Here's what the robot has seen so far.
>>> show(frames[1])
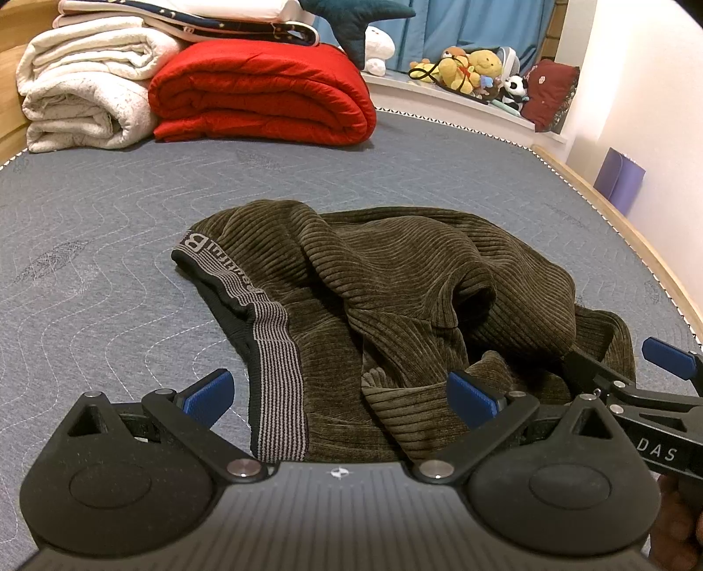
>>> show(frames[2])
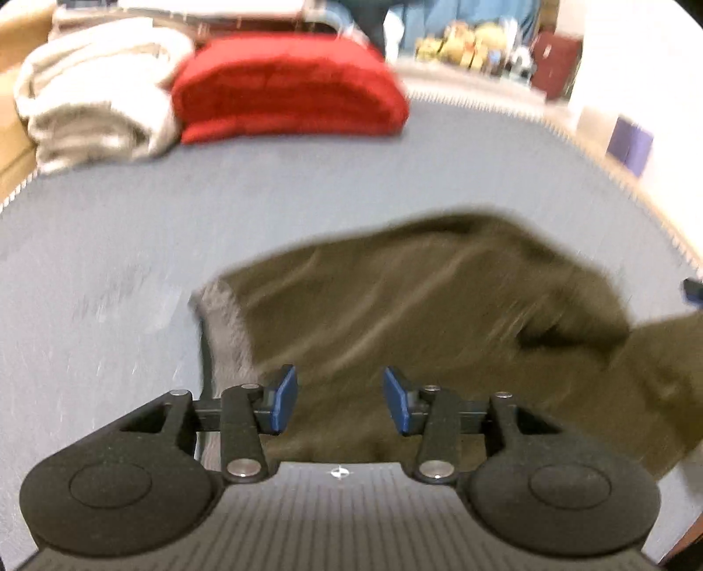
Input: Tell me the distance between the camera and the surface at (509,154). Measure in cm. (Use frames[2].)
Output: about 80.2 centimetres
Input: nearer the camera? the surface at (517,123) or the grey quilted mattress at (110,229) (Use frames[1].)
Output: the grey quilted mattress at (110,229)
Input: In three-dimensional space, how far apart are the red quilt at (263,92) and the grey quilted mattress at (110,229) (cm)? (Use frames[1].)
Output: about 46.7 centimetres
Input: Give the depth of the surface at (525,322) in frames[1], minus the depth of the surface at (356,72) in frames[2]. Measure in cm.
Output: -34.1 centimetres
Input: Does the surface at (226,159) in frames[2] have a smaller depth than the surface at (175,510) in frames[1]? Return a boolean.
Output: false
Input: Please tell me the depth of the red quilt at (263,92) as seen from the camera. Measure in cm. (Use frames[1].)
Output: about 63.9 centimetres
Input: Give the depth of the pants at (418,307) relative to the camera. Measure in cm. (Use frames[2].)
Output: about 31.6 centimetres
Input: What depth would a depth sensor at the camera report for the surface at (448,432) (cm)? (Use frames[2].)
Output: about 7.3 centimetres
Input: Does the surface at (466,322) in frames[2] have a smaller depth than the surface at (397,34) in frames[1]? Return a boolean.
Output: true
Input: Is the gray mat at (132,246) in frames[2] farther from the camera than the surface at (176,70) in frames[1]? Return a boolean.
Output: false
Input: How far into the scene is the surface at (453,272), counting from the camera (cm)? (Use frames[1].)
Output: about 29.1 centimetres
